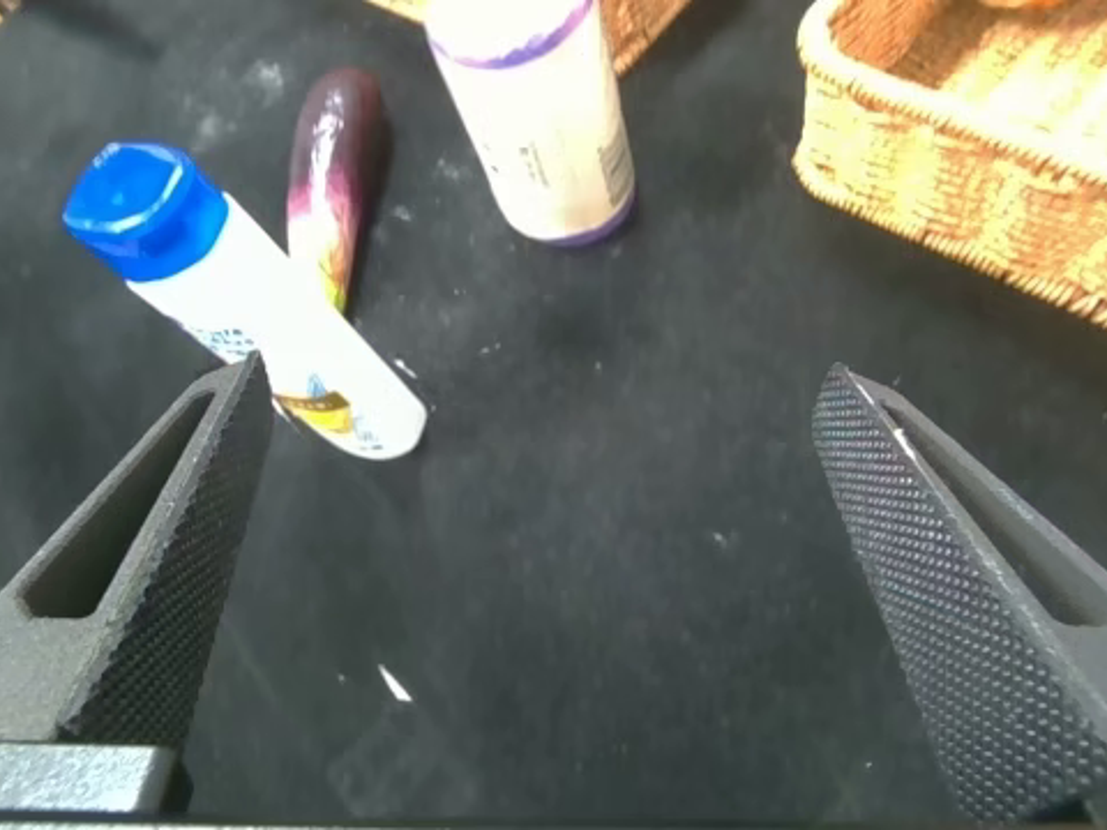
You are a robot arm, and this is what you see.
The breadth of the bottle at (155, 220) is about 4 centimetres.
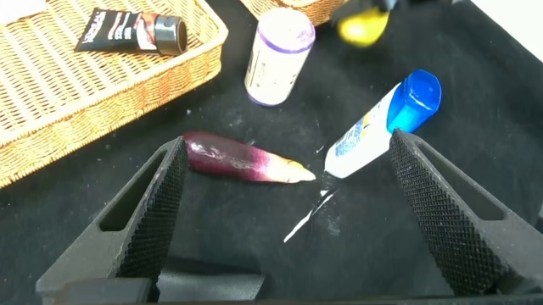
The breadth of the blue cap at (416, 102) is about 4 centimetres.
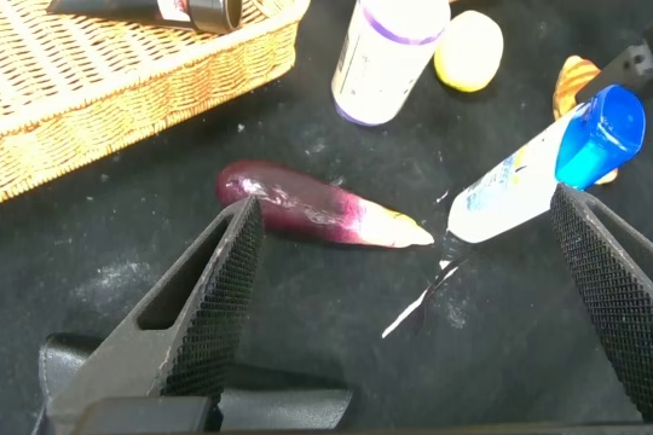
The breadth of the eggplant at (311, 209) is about 4 centimetres.
